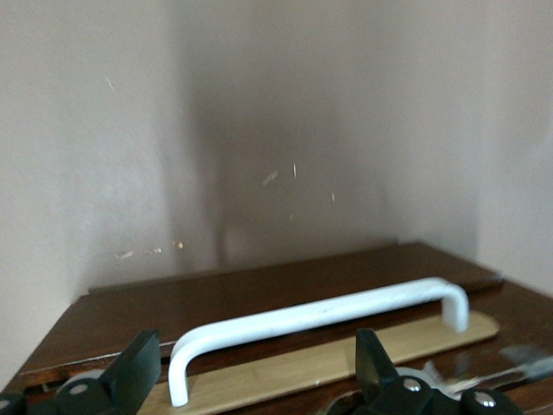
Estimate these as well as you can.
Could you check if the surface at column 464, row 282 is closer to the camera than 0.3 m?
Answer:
Yes
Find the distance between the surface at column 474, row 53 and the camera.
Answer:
0.340 m
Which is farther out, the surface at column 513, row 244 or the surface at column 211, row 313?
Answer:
The surface at column 513, row 244
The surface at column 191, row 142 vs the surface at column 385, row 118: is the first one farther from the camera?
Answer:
No
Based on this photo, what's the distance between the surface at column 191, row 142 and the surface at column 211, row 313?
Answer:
0.143 m
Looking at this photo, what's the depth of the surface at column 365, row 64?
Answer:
0.312 m
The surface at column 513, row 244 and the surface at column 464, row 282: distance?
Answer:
0.218 m
